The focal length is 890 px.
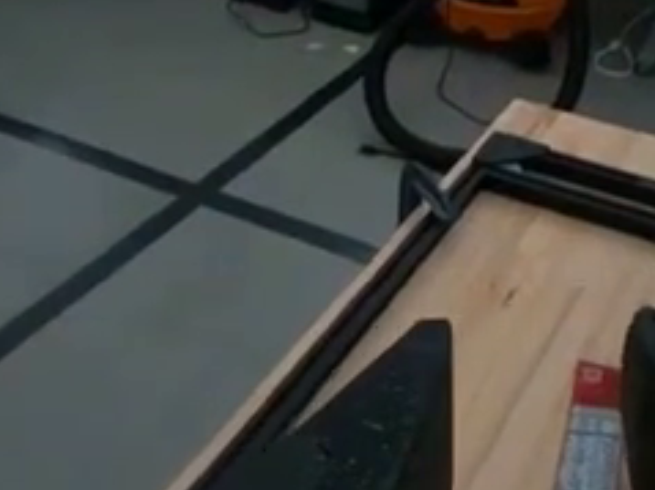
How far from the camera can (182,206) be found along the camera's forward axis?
2.48 metres

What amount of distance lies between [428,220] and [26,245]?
68.76 inches

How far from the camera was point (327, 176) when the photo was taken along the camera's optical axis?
8.479 ft

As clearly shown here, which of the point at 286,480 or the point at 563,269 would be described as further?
the point at 563,269

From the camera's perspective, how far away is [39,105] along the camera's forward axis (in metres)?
2.96

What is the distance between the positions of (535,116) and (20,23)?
2.92m

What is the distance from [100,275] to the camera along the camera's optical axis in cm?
224.8

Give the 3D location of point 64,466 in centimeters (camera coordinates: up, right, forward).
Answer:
(-41.7, -48.4, 178.3)

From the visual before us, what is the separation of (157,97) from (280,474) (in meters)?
3.01

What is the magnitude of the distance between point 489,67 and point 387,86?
0.40 metres

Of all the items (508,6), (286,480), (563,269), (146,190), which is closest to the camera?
(286,480)

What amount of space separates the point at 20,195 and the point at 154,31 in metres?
1.10

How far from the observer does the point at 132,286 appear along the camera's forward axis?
7.261ft

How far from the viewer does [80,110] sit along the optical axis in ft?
9.59

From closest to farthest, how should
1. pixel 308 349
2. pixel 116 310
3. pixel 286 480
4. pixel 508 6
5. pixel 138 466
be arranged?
pixel 286 480
pixel 308 349
pixel 138 466
pixel 116 310
pixel 508 6

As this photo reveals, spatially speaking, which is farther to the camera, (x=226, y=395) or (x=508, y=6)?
(x=508, y=6)

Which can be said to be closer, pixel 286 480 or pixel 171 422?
pixel 286 480

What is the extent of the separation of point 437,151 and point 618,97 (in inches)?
30.85

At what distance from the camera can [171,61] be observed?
3.21 metres

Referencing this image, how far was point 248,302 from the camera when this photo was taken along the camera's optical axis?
7.060 feet

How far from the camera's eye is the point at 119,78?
309.5 cm

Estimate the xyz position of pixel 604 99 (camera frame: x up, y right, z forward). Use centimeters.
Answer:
(50.2, 95.6, 294.4)

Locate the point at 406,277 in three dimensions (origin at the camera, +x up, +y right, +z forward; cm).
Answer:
(-2.8, 7.2, 77.6)
